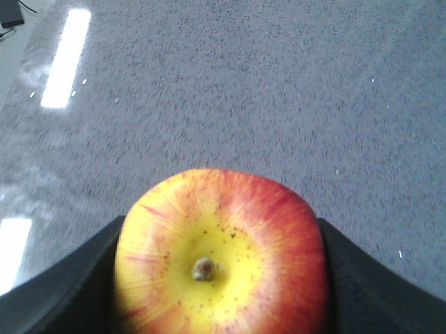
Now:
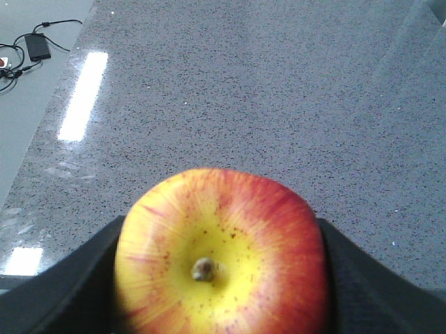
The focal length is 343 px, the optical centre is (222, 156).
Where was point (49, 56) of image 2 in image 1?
[22, 22]
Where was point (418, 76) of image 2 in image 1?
[430, 82]
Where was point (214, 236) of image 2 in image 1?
moved
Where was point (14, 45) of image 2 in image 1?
out of view
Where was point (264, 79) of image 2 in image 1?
[254, 88]
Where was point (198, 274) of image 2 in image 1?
moved
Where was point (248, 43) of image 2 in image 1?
[236, 39]
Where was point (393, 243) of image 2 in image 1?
hidden
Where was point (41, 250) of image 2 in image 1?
out of view
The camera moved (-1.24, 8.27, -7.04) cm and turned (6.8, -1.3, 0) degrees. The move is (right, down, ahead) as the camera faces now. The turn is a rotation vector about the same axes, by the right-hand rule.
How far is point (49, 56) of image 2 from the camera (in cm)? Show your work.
In image 1: (22, 22)
Lens distortion: small
Corrected for the turn = (22, 22) rotated by (-6.8, 1.3, 0) degrees = (40, 68)
Disparity in y = 68 - 56 = 12 px
Pixels from centre = 68 - 156 = -88 px
Depth = (focal length * move down - pixels from centre * move ahead) / disparity = (343 * 8.27 - (-88) * (-7.04)) / 12 = (2836.61 - 619.52) / 12 = 2217.09 / 12 = 184.8 cm
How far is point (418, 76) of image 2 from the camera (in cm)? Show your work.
In image 1: (430, 82)
Lens distortion: small
Corrected for the turn = (430, 82) rotated by (-6.8, 1.3, 0) degrees = (437, 123)
Disparity in y = 123 - 76 = 47 px
Pixels from centre = 123 - 156 = -33 px
Depth = (focal length * move down - pixels from centre * move ahead) / disparity = (343 * 8.27 - (-33) * (-7.04)) / 47 = (2836.61 - 232.32) / 47 = 2604.29 / 47 = 55.4 cm
